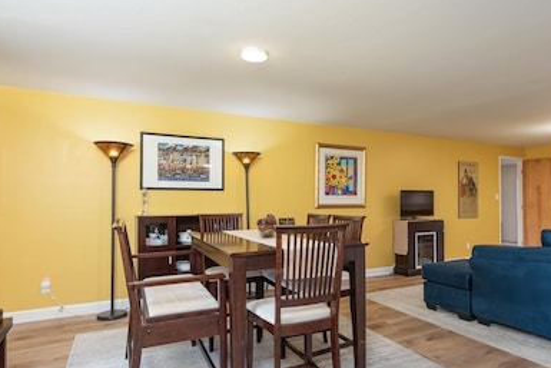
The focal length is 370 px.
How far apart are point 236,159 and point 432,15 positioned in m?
2.99

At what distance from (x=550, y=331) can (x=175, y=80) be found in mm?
3824

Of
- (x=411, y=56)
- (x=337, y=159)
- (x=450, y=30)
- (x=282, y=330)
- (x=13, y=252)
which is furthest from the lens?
(x=337, y=159)

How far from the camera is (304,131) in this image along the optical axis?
209 inches

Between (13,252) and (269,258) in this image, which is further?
(13,252)

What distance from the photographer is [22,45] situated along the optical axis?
2.94m

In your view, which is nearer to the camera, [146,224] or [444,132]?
[146,224]

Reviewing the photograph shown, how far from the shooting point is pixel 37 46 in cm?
296

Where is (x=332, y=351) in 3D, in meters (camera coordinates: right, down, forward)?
(0.31, 0.89, 1.90)

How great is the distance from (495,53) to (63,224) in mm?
4326

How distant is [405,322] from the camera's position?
338cm

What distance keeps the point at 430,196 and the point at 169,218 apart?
13.7 feet

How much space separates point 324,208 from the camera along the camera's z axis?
540 centimetres

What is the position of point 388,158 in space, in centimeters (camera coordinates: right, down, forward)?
(187, -40, 594)

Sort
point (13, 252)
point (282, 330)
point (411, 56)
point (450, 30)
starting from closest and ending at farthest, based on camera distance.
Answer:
1. point (282, 330)
2. point (450, 30)
3. point (411, 56)
4. point (13, 252)

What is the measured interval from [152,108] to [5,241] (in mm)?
1946

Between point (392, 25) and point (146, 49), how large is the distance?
1776 millimetres

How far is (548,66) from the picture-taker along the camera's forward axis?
2985 mm

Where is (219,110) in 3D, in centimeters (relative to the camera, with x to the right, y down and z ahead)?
(-64, -86, 469)

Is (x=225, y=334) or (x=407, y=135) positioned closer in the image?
(x=225, y=334)

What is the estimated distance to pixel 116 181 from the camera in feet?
14.1

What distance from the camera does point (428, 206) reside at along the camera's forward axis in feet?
19.8

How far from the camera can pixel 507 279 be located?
2960 mm
